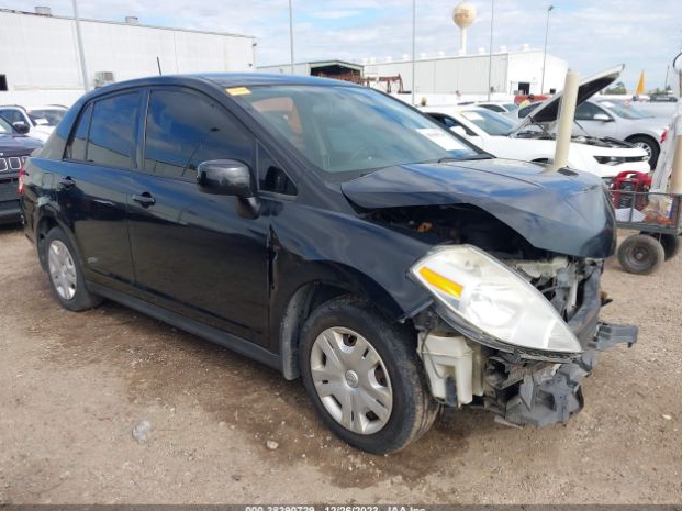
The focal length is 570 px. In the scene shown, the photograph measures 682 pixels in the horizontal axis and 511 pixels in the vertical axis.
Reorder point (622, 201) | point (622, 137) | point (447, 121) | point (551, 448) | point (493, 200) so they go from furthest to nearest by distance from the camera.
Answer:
point (622, 137)
point (447, 121)
point (622, 201)
point (551, 448)
point (493, 200)

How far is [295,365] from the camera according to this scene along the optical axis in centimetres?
292

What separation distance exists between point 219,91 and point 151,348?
1840 millimetres

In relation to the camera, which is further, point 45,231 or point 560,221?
point 45,231

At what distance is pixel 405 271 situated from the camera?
229 centimetres

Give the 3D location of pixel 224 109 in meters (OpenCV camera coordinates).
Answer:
(-0.63, -0.79, 3.09)

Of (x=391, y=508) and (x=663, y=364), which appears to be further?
(x=663, y=364)

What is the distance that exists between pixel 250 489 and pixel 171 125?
2116 millimetres

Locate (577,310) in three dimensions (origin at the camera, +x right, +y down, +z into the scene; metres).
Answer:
(1.14, 0.27, 2.75)

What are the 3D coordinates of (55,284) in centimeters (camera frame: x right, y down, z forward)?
(-236, 24, 471)

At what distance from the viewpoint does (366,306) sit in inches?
98.7

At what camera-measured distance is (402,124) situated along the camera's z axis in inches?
140

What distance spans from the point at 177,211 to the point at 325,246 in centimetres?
114

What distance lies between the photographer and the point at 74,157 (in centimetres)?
426

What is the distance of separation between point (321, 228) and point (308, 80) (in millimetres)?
1461

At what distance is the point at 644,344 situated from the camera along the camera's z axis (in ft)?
12.5

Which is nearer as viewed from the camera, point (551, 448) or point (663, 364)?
point (551, 448)

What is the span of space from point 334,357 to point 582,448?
127 centimetres

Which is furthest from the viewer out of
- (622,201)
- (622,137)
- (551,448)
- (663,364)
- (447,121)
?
(622,137)

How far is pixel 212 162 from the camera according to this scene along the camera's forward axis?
2741mm

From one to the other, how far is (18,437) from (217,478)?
1.15 meters

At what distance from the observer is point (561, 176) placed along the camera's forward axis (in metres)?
2.82

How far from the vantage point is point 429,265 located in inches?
88.8
